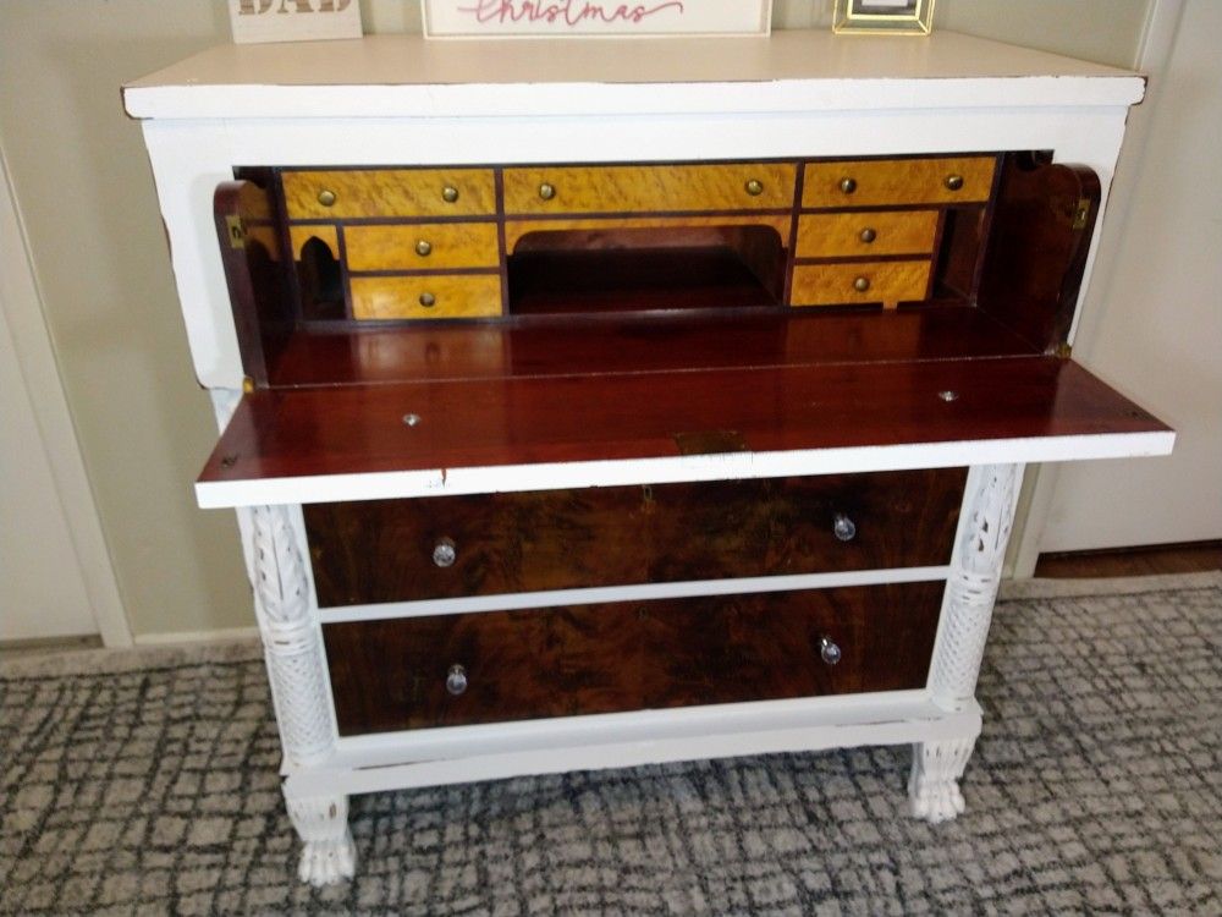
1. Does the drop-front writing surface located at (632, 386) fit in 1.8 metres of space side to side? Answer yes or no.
Yes
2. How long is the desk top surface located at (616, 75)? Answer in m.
1.12 metres
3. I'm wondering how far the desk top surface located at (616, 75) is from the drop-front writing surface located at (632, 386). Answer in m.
0.34 metres
